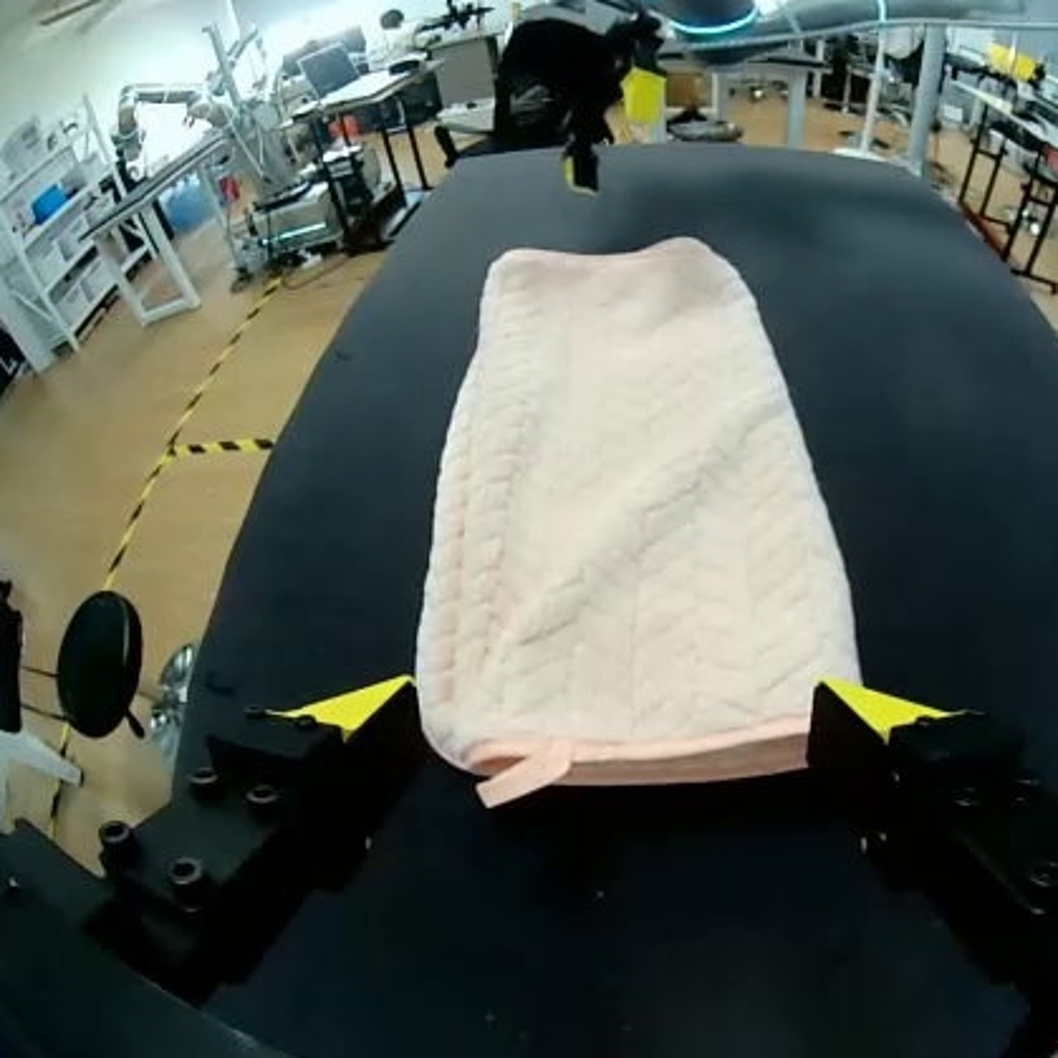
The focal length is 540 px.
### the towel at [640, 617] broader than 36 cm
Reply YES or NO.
NO

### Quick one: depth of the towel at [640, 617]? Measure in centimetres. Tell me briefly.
The camera is separated from the towel at [640, 617] by 22.2 cm.

